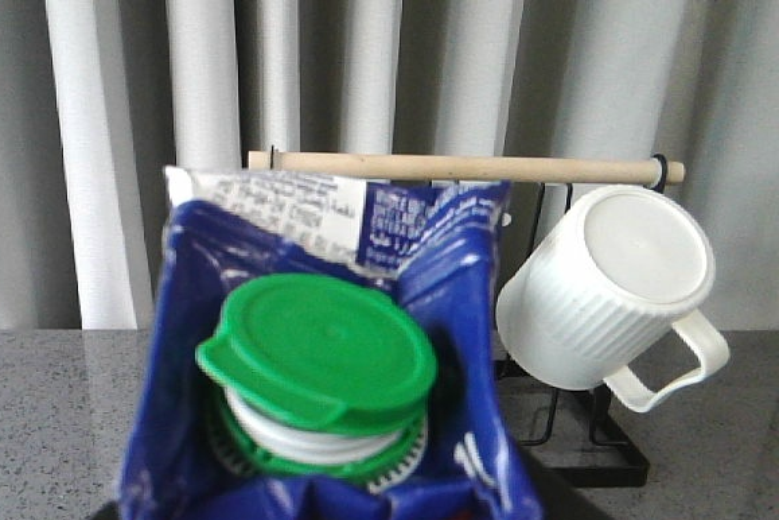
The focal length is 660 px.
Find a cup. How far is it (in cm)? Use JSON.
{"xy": [622, 272], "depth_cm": 31.7}
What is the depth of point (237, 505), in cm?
7.6
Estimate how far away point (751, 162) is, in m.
0.551
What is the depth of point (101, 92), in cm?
47.0
